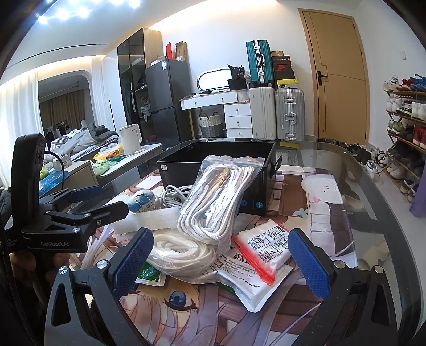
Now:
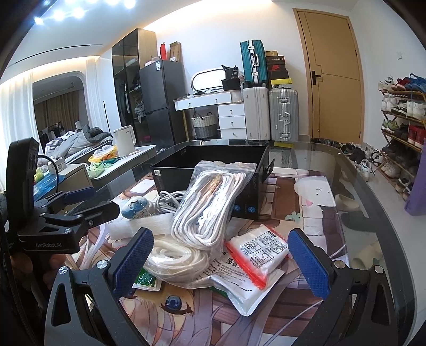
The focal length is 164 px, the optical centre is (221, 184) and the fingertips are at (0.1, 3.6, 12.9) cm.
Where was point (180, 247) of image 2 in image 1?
[186, 241]
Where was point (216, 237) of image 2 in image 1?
[223, 230]
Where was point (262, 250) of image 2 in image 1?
[270, 245]
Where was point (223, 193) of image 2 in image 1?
[231, 187]
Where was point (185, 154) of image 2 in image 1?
[192, 150]
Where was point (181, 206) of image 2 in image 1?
[189, 199]
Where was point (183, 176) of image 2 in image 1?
[190, 170]
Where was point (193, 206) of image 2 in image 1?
[200, 199]
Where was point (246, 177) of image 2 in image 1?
[254, 171]
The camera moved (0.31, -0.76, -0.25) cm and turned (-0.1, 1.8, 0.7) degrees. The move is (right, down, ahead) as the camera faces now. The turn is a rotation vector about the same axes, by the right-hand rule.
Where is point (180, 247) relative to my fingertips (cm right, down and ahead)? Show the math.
In image 1: (186, 241)
Lens distortion: small
With the camera's turn undone = (186, 241) rotated by (0.1, -1.8, -0.7) degrees = (181, 242)
Disparity in y = 242 − 247 = -5 px, too small to triangulate
Depth by eye ≈ 16.2 cm
Right of the camera ≈ -4.3 cm
Down from the camera ≈ 6.8 cm
Offset = (right, down, depth) − fingertips = (-4.3, 6.8, 16.2) − (0.1, 3.6, 12.9) = (-4.4, 3.2, 3.3) cm
Is that point where the fingertips would close? no
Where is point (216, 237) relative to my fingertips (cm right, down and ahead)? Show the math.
In image 1: (223, 230)
Lens distortion: small
With the camera's turn undone = (223, 230) rotated by (0.1, -1.8, -0.7) degrees = (218, 230)
Disparity in y = 230 − 237 = -7 px, too small to triangulate
Depth by eye ≈ 14.6 cm
Right of the camera ≈ -0.5 cm
Down from the camera ≈ 4.9 cm
Offset = (right, down, depth) − fingertips = (-0.5, 4.9, 14.6) − (0.1, 3.6, 12.9) = (-0.6, 1.3, 1.7) cm
Is that point where the fingertips would close? maybe
